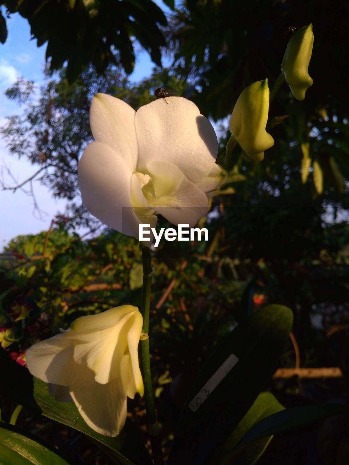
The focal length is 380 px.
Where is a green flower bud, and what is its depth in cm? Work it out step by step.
Location: (252, 120)
Edges: (252, 158), (253, 83)
Size in the image = sqrt((253 - 252)^2 + (158 - 83)^2) = 75 px
Physical size: about 4.1 cm
Distance from the camera = focal length * physical size / size in the image = 380 * 4.1 / 75 = 20.8 cm
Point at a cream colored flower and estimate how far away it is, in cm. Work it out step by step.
Location: (147, 163)
Edges: (79, 180), (217, 146)
Size in the image = sqrt((217 - 79)^2 + (180 - 146)^2) = 142 px
Physical size: about 7.6 cm
Distance from the camera = focal length * physical size / size in the image = 380 * 7.6 / 142 = 20.3 cm
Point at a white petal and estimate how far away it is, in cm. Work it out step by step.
Location: (107, 188)
Edges: (89, 144), (128, 235)
Size in the image = sqrt((128 - 89)^2 + (235 - 144)^2) = 99 px
Physical size: about 4.8 cm
Distance from the camera = focal length * physical size / size in the image = 380 * 4.8 / 99 = 18.4 cm
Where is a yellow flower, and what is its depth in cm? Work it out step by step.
Location: (94, 365)
Edges: (84, 420), (104, 311)
Size in the image = sqrt((104 - 84)^2 + (420 - 311)^2) = 111 px
Physical size: about 5.6 cm
Distance from the camera = focal length * physical size / size in the image = 380 * 5.6 / 111 = 19.2 cm
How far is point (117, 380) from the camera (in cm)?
19.6
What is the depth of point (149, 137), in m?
0.21
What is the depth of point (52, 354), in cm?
19.5
